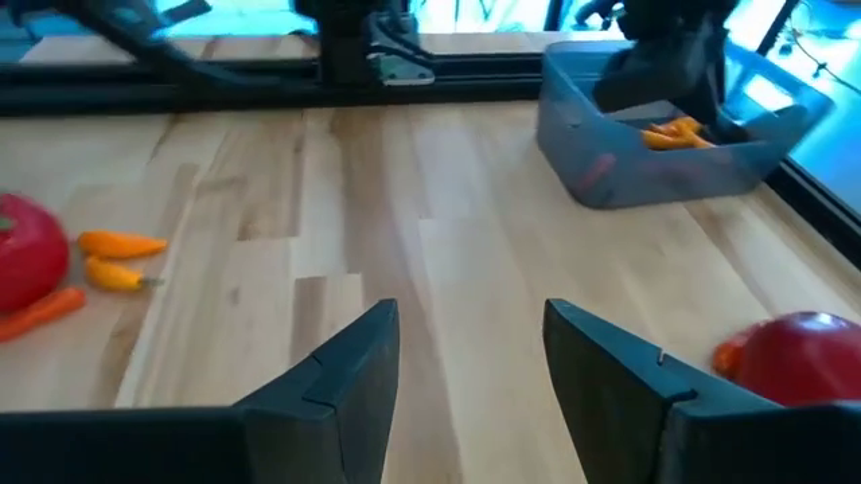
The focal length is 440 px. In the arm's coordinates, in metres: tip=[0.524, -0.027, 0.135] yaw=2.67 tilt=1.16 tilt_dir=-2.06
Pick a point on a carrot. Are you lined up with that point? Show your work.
Carrot: pixel (100, 242)
Going straight down, the gripper lands: below the image
Offset right in the image ≈ -0.229 m
Offset up in the image ≈ 0.138 m
Image right, in the arm's axes = (cos(yaw), sin(yaw)) = (cos(2.67), sin(2.67)) = (-0.891, 0.454)
Image up, in the arm's axes = (-sin(yaw), cos(yaw)) = (-0.454, -0.891)
Move = offset right * image right + offset up * image up = -0.229 * (-0.891, 0.454) + 0.138 * (-0.454, -0.891) = (0.141, -0.227) m
New position = tip + move = (0.524, -0.027) + (0.141, -0.227) = (0.665, -0.254) m
Distance to move = sqrt(0.141^2 + (-0.227)^2) = 0.267 m
Lined up (within 0.02 m)? 0.267 >= 0.02, so no
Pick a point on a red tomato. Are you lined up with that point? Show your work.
Red tomato: pixel (34, 244)
Going straight down, the gripper lands: below the image
Offset right in the image ≈ -0.233 m
Offset up in the image ≈ 0.107 m
Image right, in the arm's axes = (cos(yaw), sin(yaw)) = (cos(2.67), sin(2.67)) = (-0.891, 0.454)
Image up, in the arm's axes = (-sin(yaw), cos(yaw)) = (-0.454, -0.891)
Move = offset right * image right + offset up * image up = -0.233 * (-0.891, 0.454) + 0.107 * (-0.454, -0.891) = (0.159, -0.201) m
New position = tip + move = (0.524, -0.027) + (0.159, -0.201) = (0.683, -0.228) m
Distance to move = sqrt(0.159^2 + (-0.201)^2) = 0.256 m
Lined up (within 0.02 m)? 0.256 >= 0.02, so no
